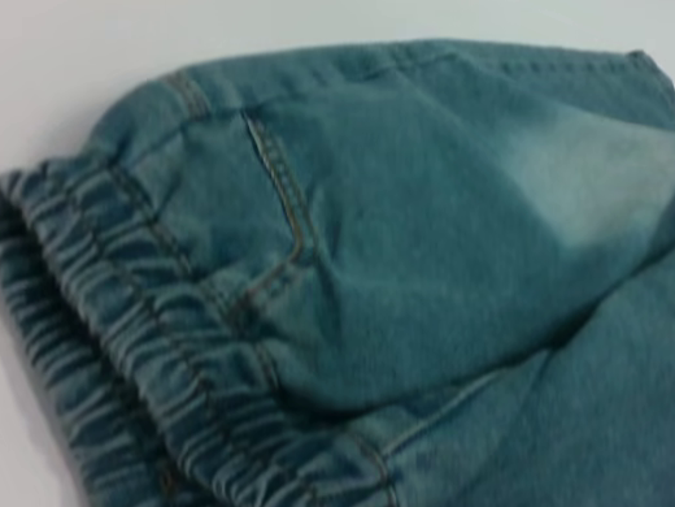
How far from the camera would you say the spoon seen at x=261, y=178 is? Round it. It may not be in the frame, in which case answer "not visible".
not visible
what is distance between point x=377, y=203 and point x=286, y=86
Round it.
7cm
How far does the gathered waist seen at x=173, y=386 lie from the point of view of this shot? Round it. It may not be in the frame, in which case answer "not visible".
24cm
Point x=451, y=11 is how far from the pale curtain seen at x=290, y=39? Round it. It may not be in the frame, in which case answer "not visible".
not visible
